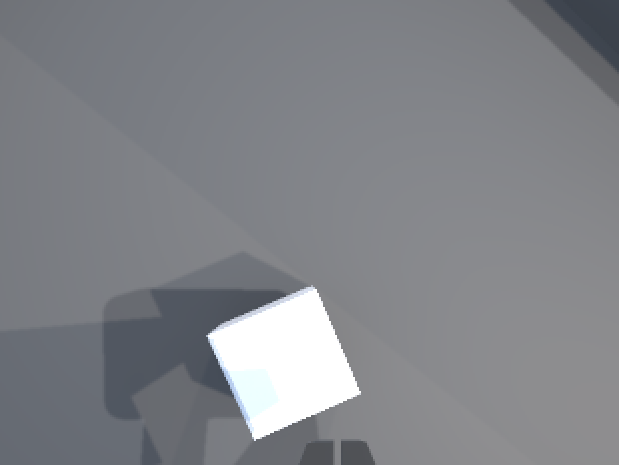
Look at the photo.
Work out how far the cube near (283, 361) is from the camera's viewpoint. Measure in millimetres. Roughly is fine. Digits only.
99
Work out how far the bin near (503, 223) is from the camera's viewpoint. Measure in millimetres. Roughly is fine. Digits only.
127
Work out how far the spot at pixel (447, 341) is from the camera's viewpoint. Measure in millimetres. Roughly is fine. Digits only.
124
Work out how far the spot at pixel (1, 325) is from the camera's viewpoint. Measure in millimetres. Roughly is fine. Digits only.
121
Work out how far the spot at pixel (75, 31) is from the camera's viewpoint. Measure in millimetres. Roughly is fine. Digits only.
127
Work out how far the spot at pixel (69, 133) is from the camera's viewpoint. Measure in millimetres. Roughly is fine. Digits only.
125
